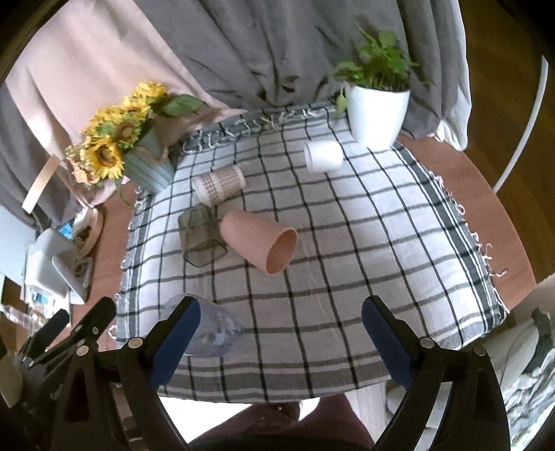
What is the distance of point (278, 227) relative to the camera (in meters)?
0.283

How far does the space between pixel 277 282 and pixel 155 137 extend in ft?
1.346

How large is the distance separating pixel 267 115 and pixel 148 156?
1.039ft

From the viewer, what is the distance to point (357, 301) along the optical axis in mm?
276

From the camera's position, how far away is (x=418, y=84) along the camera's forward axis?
31.2 centimetres

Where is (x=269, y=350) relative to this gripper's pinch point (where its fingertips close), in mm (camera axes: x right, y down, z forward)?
(-16, 118, 136)

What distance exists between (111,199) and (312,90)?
70.9 centimetres

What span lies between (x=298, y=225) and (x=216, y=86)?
0.451 metres

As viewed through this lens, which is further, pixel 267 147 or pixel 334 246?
pixel 267 147

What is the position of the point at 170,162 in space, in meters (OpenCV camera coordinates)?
(-0.290, -0.200, 0.483)

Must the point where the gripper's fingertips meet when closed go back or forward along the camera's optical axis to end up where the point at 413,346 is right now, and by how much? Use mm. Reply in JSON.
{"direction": "back", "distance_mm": 66}

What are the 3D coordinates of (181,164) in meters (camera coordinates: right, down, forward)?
(-0.275, -0.203, 0.522)

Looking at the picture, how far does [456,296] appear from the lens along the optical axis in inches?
9.33

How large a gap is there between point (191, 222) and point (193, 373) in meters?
0.247

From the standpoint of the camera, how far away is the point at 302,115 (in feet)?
1.639

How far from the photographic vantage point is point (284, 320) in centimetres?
28.3

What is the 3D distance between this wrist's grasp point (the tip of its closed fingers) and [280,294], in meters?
0.180

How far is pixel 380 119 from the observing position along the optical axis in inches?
13.37

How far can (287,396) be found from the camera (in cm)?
22.8

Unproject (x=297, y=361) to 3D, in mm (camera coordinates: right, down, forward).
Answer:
(22, 165, 251)

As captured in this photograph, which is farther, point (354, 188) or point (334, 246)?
point (354, 188)

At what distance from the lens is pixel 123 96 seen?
34.1cm

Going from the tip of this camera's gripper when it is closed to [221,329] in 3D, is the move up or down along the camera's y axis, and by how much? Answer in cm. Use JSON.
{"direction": "down", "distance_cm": 5.7}

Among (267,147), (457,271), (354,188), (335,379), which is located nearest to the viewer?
(335,379)

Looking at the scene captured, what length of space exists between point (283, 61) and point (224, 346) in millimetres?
537

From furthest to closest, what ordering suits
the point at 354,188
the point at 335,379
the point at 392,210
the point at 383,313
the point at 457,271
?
the point at 354,188 → the point at 392,210 → the point at 457,271 → the point at 335,379 → the point at 383,313

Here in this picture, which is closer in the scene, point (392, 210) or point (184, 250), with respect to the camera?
point (184, 250)
